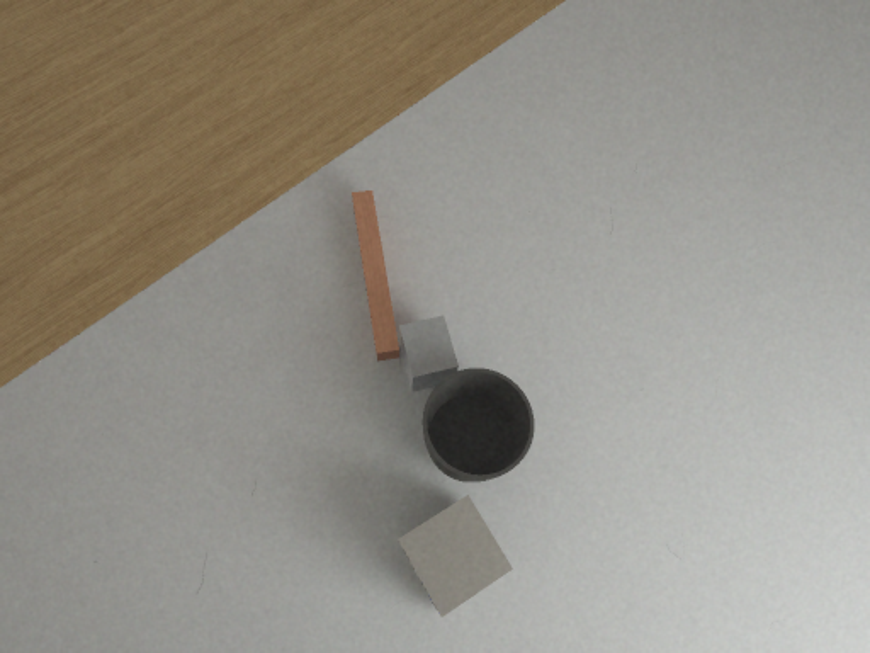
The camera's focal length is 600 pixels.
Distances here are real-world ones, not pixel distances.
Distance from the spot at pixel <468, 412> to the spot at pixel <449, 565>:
9.3 centimeters
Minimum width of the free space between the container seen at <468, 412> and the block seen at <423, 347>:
0.6 centimeters
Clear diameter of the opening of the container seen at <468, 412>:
5.5 centimeters
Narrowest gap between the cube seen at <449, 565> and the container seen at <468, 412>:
0.8 centimeters
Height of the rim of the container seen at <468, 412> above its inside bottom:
4.0 centimeters
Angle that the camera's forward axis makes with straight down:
21°
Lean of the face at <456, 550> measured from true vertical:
90°
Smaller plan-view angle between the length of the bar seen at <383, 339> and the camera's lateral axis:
80°
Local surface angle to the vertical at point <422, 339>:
90°
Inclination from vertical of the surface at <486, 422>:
90°
